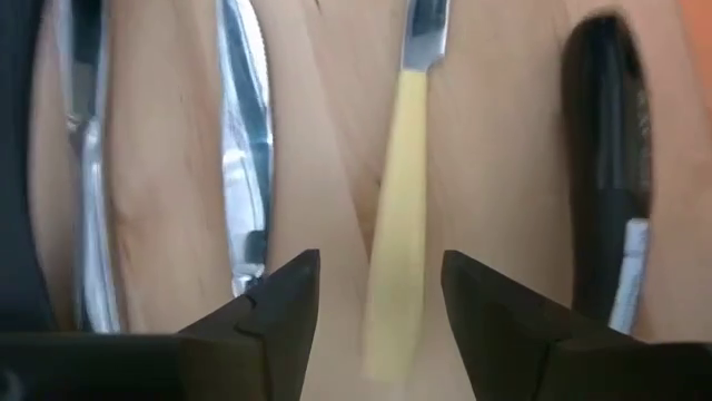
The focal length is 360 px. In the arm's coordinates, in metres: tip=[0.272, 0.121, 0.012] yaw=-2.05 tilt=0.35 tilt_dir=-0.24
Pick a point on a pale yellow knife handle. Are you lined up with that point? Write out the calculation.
Pale yellow knife handle: pixel (396, 276)
Spot straight below the gripper: (387, 252)
Offset right in the image: about 0.004 m
Offset up in the image: about -0.009 m
Image right, in the arm's axes = (cos(yaw), sin(yaw)) = (cos(-2.05), sin(-2.05)) = (-0.461, -0.887)
Image up, in the arm's axes = (-sin(yaw), cos(yaw)) = (0.887, -0.461)
Move = offset right * image right + offset up * image up = 0.004 * (-0.461, -0.887) + (-0.009) * (0.887, -0.461) = (-0.010, 0.001) m
Goal = tip + move = (0.272, 0.121) + (-0.010, 0.001) = (0.262, 0.122) m
Distance to move = sqrt((-0.010)^2 + 0.001^2) = 0.010 m
Lined up (within 0.02 m)? 0.010 < 0.02, so yes
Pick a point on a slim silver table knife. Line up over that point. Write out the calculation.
Slim silver table knife: pixel (240, 43)
Spot straight below the gripper: (387, 252)
Offset right in the image: about -0.053 m
Offset up in the image: about 0.076 m
Image right, in the arm's axes = (cos(yaw), sin(yaw)) = (cos(-2.05), sin(-2.05)) = (-0.461, -0.887)
Image up, in the arm's axes = (-sin(yaw), cos(yaw)) = (0.887, -0.461)
Move = offset right * image right + offset up * image up = -0.053 * (-0.461, -0.887) + 0.076 * (0.887, -0.461) = (0.092, 0.012) m
Goal = tip + move = (0.272, 0.121) + (0.092, 0.012) = (0.364, 0.133) m
Distance to move = sqrt(0.092^2 + 0.012^2) = 0.093 m
Lined up to begin with (within 0.02 m)? 0.093 >= 0.02, so no
